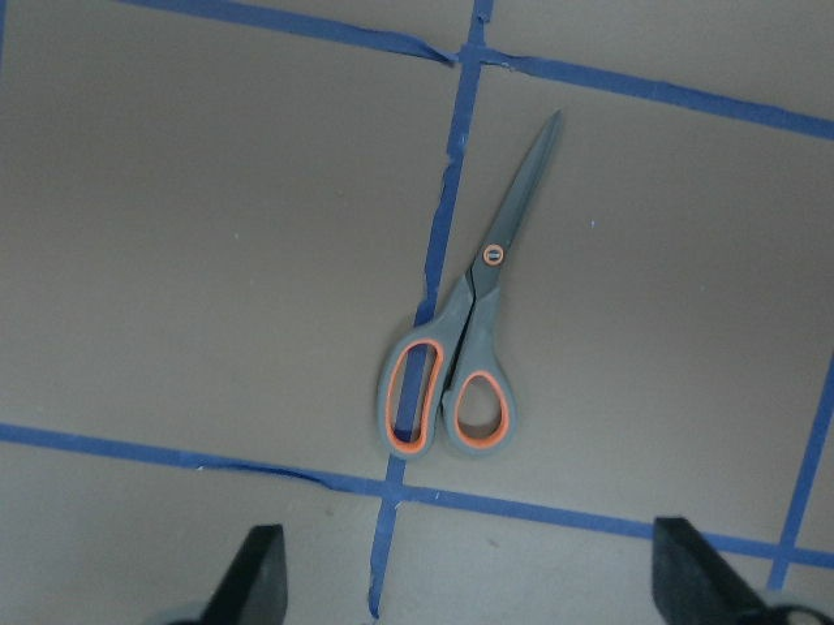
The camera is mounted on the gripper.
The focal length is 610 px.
The gap from the gripper tips to the scissors at (459, 335) is around 17 cm.
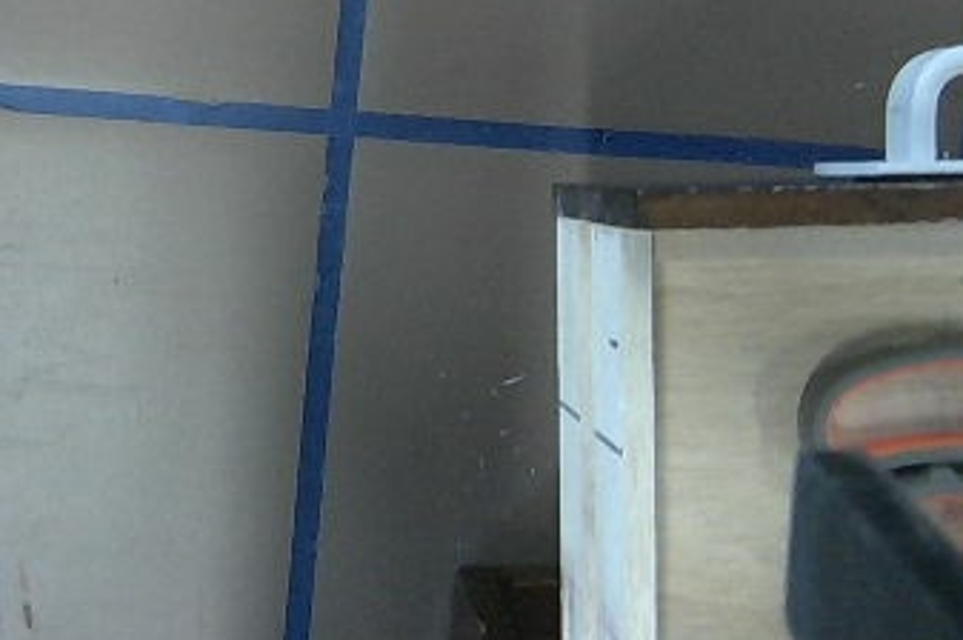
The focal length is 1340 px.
The gap from the gripper tips to the white handle at (915, 90) is around 25 cm.
